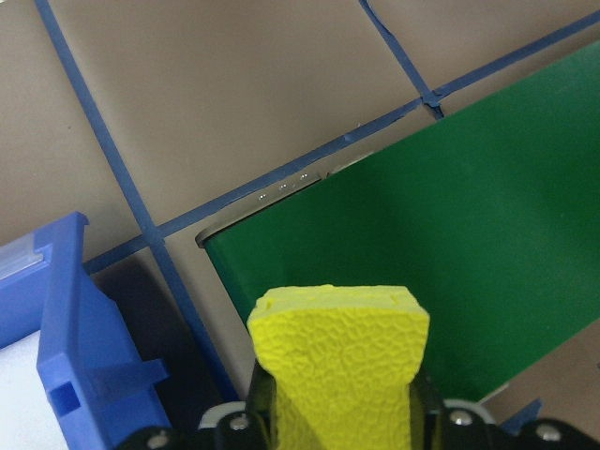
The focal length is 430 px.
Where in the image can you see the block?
(336,351)

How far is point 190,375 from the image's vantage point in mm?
292

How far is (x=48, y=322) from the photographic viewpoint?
0.18 m

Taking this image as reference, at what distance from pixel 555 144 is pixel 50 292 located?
0.30 m

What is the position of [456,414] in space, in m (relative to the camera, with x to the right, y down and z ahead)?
(0.040, 0.049, 0.113)

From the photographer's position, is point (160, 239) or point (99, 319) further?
point (160, 239)

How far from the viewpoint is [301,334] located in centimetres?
14.1

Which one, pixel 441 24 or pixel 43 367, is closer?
pixel 43 367

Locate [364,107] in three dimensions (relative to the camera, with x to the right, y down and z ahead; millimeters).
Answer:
(49, -95, 350)

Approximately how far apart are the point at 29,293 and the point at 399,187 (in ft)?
0.73

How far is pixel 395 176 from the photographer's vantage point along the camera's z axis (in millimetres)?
261

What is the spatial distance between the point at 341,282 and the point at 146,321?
14.5cm

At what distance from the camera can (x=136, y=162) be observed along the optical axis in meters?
0.33

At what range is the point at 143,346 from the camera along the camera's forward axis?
0.29 metres

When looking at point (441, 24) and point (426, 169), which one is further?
point (441, 24)

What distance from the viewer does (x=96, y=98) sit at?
13.28 inches

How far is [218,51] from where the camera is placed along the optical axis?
0.35 metres

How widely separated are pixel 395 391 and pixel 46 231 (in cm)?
21.8
